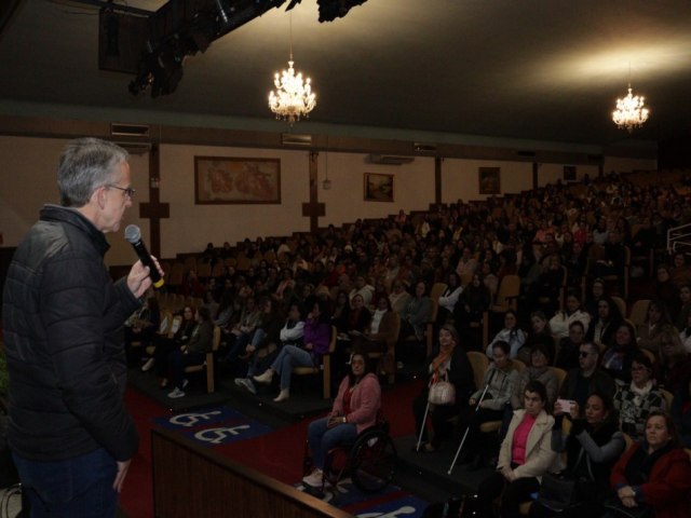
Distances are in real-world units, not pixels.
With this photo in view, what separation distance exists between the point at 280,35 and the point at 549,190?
1192cm

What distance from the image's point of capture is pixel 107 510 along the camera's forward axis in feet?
4.96

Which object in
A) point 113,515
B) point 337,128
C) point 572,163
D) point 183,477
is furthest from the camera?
point 572,163

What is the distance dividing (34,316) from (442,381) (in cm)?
426

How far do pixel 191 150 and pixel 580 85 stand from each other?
8420 millimetres

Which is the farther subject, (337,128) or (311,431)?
(337,128)

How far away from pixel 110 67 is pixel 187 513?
14.5 ft

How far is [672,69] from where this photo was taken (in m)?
11.3

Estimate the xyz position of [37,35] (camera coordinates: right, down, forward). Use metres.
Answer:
(-3.87, -2.81, 8.05)

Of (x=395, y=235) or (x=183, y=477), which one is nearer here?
(x=183, y=477)

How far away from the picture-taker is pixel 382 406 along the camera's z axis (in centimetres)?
666

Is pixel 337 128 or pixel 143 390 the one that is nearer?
pixel 143 390

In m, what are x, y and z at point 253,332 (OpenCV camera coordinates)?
(-1.15, 0.92, 8.02)

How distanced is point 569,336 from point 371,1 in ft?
13.7

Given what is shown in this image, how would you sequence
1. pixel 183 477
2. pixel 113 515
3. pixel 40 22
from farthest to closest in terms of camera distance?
1. pixel 40 22
2. pixel 183 477
3. pixel 113 515

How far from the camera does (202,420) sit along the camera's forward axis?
6668mm

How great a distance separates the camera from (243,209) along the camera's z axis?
15.6m

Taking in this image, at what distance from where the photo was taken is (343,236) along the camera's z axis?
562 inches

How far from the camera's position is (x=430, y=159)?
1834cm

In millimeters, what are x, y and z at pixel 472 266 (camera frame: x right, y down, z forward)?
(1990, 110, 10078)

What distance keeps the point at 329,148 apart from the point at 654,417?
13408 millimetres

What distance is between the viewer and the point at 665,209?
36.5 feet

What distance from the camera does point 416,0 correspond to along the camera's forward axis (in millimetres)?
7172
